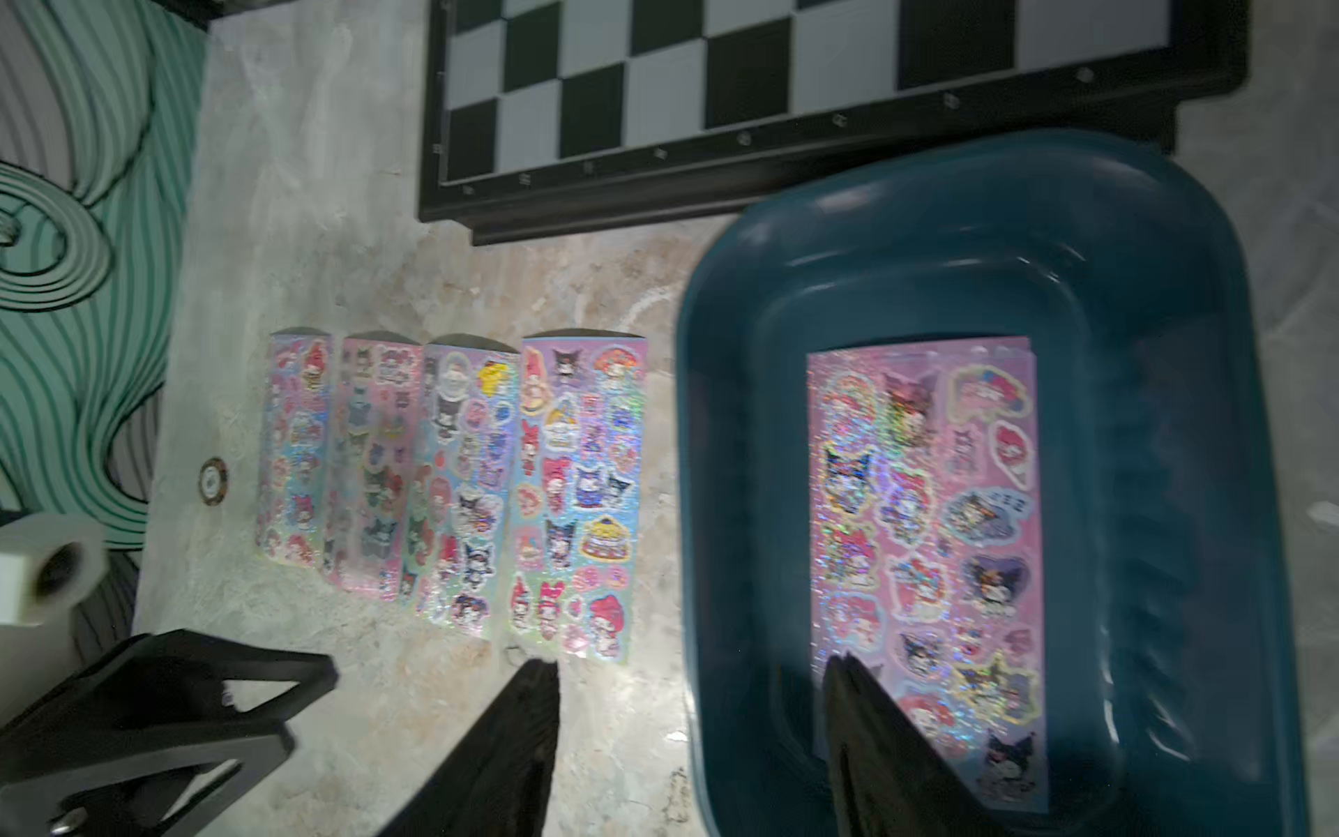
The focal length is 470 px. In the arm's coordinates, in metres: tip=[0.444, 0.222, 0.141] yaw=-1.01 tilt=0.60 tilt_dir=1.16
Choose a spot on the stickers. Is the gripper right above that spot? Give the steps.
Stickers: at (928, 536)
Where the gripper would land: (789, 532)
Error right in the image: about 0.059 m
Error up in the image: about 0.004 m
Image right, in the arm's axes = (cos(yaw), sin(yaw)) = (cos(-1.01), sin(-1.01)) = (0.532, -0.847)
Image up, in the arm's axes = (-sin(yaw), cos(yaw)) = (0.847, 0.532)
Move = error right * image right + error up * image up = 0.059 * (0.532, -0.847) + 0.004 * (0.847, 0.532) = (0.035, -0.048) m
Goal = tip + move = (0.444, 0.222) + (0.035, -0.048) = (0.479, 0.174) m
Length of the move = sqrt(0.035^2 + (-0.048)^2) = 0.059 m
Lined up (within 0.02 m)? 0.059 >= 0.02, so no
